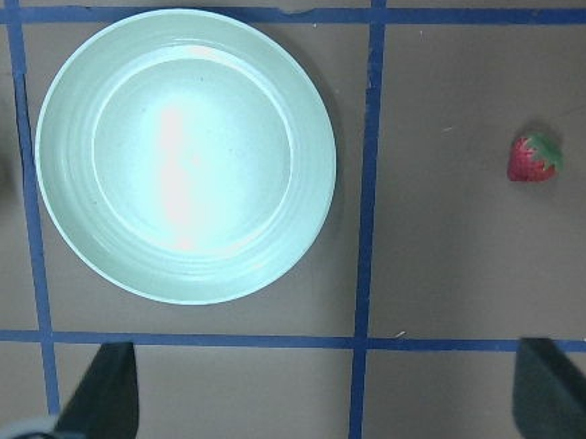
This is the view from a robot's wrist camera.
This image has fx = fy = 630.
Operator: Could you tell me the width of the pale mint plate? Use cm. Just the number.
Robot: 19.6
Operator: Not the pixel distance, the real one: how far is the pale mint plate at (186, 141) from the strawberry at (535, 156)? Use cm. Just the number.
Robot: 22.7
